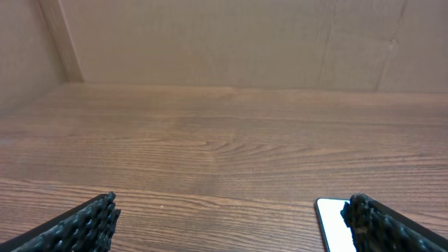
In the wrist camera view, aligning the jaws with the phone takes a move of 5.1 in right and 5.9 in down.
Only counting the approach direction, the phone is forward of the fingertip plane by 4.2 in.
